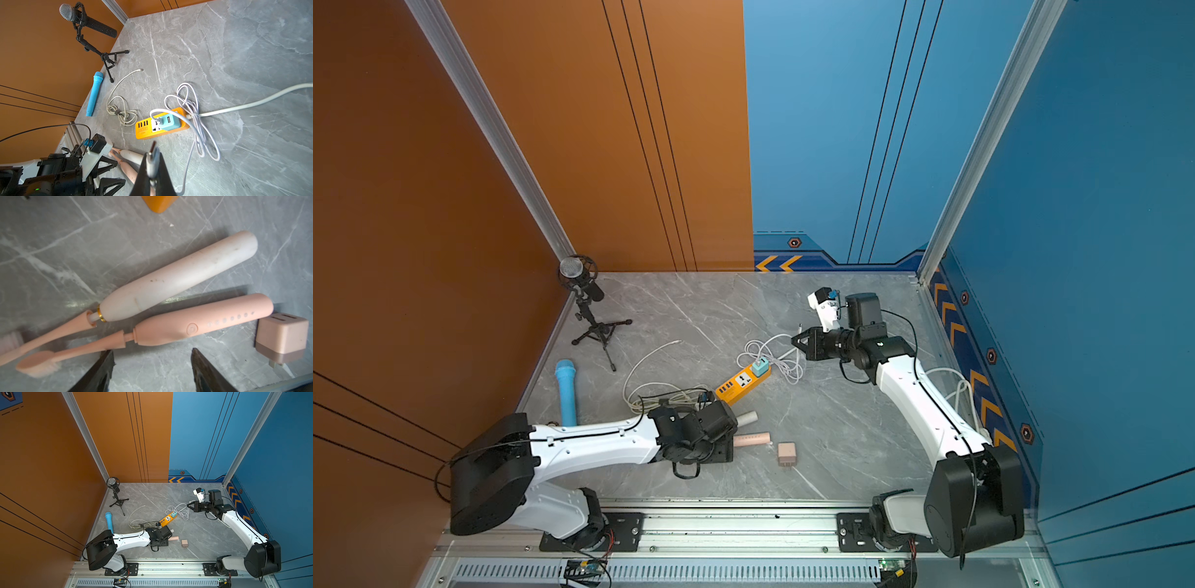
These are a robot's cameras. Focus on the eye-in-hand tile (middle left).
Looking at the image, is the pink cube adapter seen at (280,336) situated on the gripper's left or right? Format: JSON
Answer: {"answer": "right"}
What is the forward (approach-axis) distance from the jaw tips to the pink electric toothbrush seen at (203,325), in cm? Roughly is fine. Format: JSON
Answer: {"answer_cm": 1}
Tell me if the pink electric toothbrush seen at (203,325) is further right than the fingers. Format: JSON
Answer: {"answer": true}
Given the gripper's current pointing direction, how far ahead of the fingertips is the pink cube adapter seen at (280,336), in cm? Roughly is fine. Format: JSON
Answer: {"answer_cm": 2}
